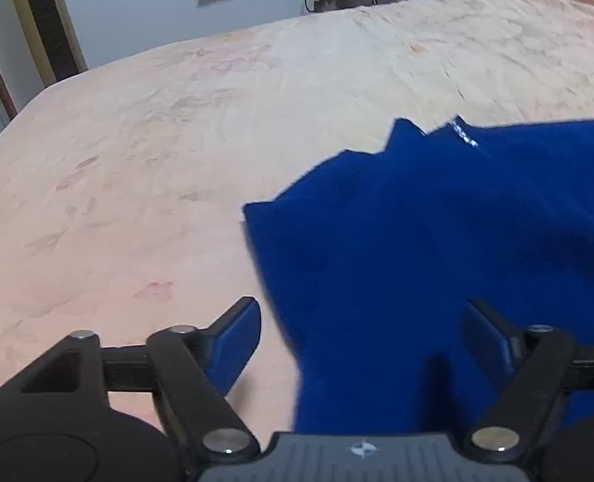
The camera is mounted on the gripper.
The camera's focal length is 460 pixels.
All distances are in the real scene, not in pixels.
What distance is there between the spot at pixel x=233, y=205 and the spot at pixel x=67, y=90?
45.9 centimetres
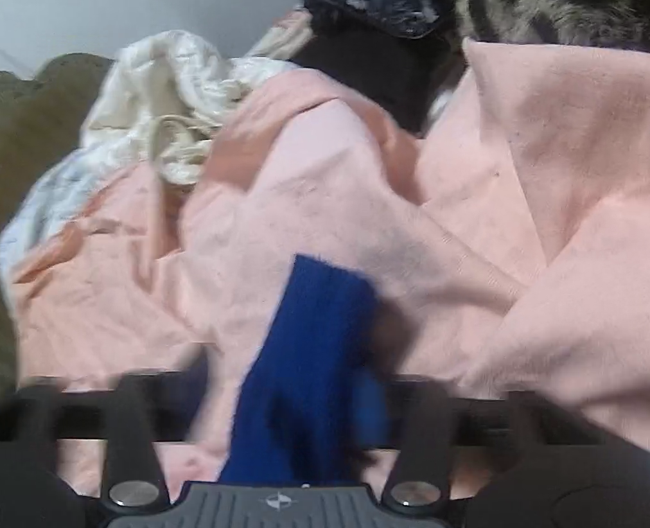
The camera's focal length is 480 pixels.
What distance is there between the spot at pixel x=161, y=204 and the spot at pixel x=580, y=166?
34.5 centimetres
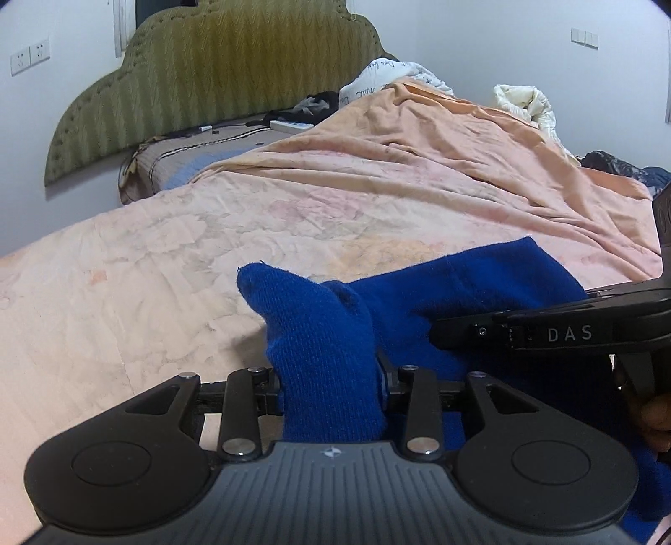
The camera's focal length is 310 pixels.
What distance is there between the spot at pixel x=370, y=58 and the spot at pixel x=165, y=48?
115.1 centimetres
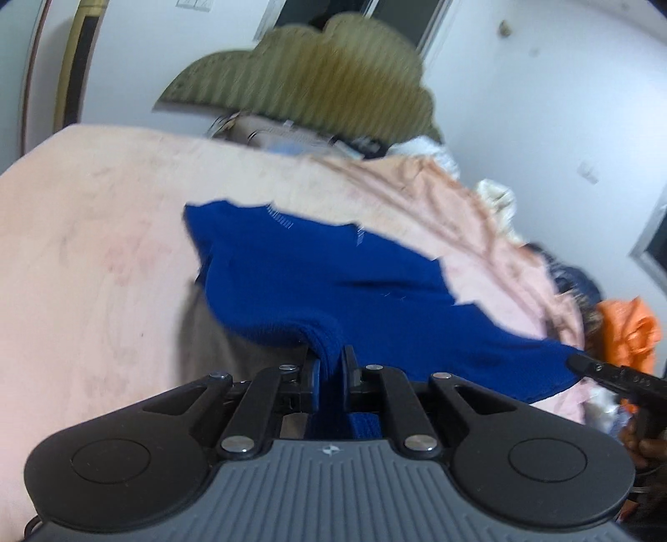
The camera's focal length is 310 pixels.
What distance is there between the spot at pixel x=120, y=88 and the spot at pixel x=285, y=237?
131.5 centimetres
